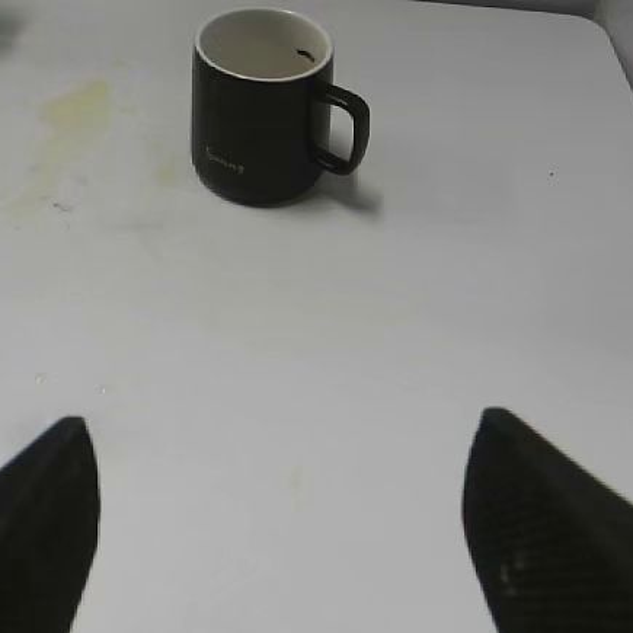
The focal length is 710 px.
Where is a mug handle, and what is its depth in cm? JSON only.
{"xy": [335, 95], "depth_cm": 40.2}
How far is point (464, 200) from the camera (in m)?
0.467
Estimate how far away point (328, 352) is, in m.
0.385
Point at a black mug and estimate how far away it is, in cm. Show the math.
Location: (267, 93)
Endpoints: (192, 106), (367, 106)
Apparent size = 367 - 192 = 175 px
Actual size ≈ 10.2 cm
Distance = focal length × actual size / apparent size = 710 × 10.2 / 175 = 41.4 cm
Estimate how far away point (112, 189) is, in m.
0.451
